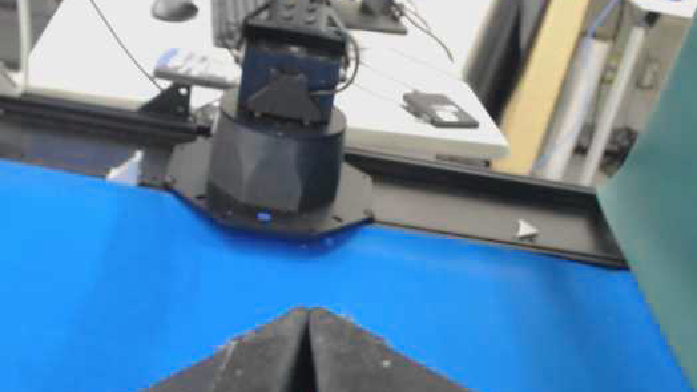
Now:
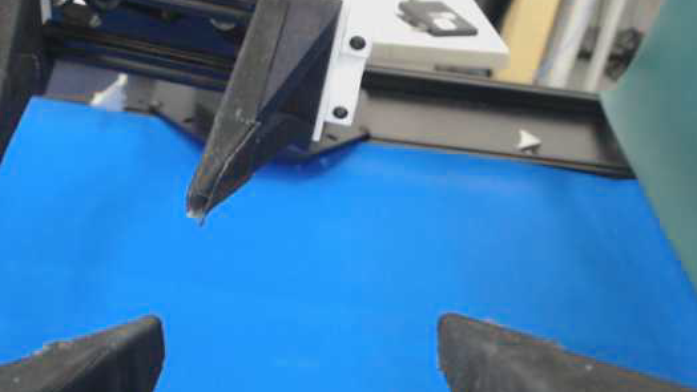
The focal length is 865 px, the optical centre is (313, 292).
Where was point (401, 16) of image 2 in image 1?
[405, 107]
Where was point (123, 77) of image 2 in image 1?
[139, 153]
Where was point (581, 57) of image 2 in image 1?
[578, 152]
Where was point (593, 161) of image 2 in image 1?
[589, 252]
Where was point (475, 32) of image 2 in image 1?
[476, 125]
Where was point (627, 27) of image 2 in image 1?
[622, 125]
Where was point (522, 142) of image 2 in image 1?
[520, 231]
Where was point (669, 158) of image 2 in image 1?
[661, 252]
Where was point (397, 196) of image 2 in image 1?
[398, 277]
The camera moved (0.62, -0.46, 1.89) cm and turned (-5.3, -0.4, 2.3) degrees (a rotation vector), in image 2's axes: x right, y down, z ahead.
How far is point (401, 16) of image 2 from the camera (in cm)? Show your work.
Same point in image 1: (405, 107)
Lens distortion: small
Without the rotation = (405, 107) rotated by (5.3, 0.4, -2.3) degrees = (404, 17)
Disparity in x = 404 − 401 = 3 px, too small to triangulate
Depth by eye ≈ 117.5 cm
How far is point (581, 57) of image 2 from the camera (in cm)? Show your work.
Same point in image 1: (578, 152)
Lens distortion: small
Without the rotation = (578, 152) rotated by (5.3, 0.4, -2.3) degrees = (582, 57)
Disparity in x = 582 − 581 = 1 px, too small to triangulate
Depth by eye ≈ 254.4 cm
